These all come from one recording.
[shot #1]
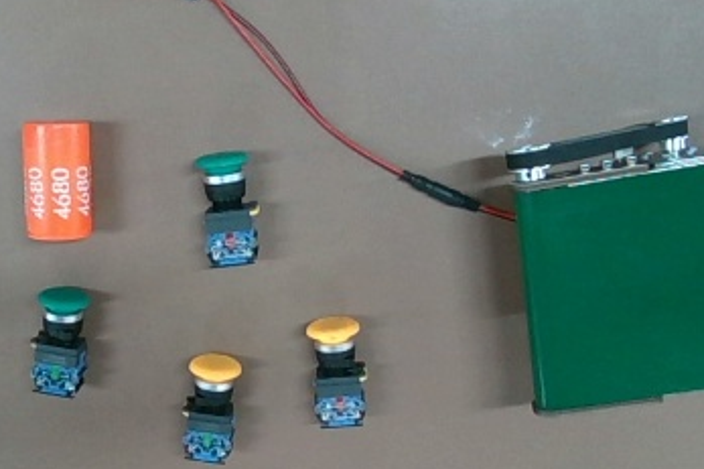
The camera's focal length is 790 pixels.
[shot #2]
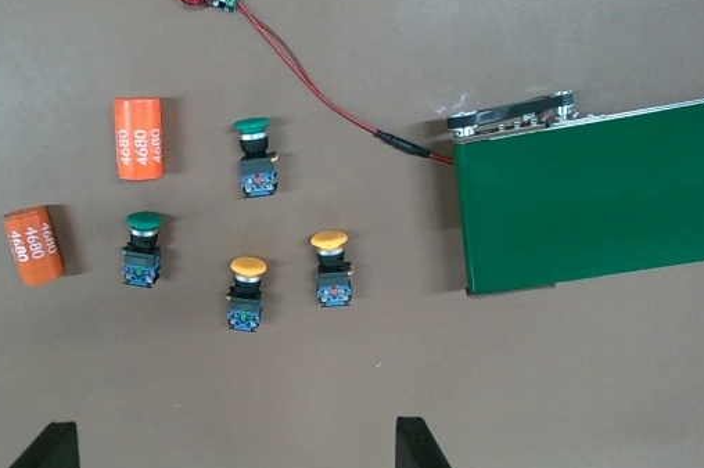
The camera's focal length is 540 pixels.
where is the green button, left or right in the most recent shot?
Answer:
Left
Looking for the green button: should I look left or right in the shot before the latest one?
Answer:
Left
